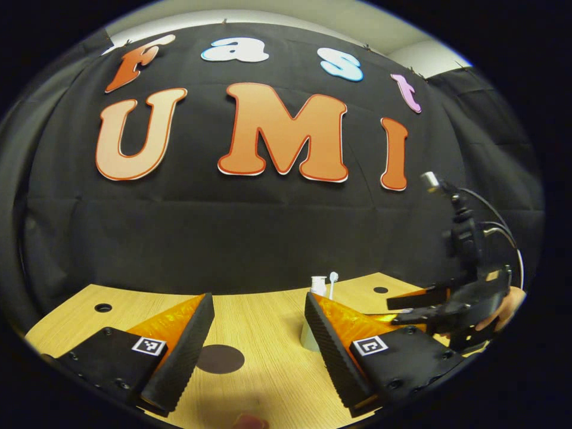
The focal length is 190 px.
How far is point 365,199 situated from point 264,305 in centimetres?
51.5

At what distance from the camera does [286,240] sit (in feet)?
1.818

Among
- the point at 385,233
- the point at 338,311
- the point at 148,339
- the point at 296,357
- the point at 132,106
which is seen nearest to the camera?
the point at 148,339

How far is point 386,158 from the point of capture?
648 millimetres

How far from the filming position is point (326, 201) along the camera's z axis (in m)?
0.585

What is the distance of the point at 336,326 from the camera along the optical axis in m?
0.093

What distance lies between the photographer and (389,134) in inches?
24.97

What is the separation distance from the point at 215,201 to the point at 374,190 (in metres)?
0.546

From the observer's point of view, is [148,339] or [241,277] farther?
[241,277]

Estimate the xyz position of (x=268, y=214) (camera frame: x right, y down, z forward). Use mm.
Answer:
(-48, -1, 526)

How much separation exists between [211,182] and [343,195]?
408 mm

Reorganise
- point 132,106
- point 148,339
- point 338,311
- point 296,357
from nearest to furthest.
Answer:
point 148,339 < point 338,311 < point 296,357 < point 132,106

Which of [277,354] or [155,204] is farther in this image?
[155,204]

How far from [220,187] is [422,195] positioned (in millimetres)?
899

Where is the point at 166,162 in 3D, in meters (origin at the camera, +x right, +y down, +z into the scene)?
(-0.308, -0.158, 0.413)

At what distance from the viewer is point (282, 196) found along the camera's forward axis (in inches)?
20.97

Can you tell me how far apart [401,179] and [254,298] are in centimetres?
75.9

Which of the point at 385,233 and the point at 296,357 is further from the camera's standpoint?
the point at 385,233

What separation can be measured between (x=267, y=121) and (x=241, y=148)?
0.120m

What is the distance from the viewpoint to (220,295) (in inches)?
19.81

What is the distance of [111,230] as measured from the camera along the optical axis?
377 millimetres

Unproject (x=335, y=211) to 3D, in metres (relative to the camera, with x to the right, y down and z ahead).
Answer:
(0.160, -0.012, 0.603)

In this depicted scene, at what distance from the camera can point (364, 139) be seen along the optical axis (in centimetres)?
59.8
